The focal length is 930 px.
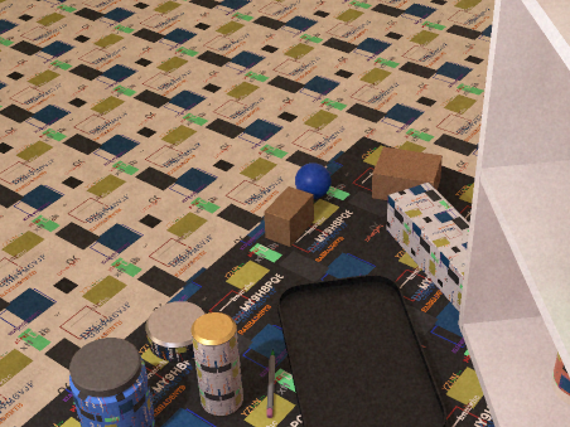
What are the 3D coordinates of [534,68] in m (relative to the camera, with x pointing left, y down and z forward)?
(-0.264, -0.154, 0.998)

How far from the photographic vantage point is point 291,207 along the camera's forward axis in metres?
1.38

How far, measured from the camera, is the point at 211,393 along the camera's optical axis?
1.12 m

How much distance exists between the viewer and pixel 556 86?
3.330 feet

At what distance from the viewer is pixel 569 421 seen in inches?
43.53

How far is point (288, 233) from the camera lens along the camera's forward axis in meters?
1.38

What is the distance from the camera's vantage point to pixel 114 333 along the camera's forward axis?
2304 millimetres

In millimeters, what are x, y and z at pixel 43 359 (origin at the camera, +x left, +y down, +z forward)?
(584, 354, 2243)

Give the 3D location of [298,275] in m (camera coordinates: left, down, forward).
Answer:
(-0.019, 0.089, 1.343)

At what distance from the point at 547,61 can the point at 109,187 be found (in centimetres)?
195.6

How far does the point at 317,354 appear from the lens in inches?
48.00

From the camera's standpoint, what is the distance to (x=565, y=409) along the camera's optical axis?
1.12 m

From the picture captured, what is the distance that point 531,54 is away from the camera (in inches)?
38.85
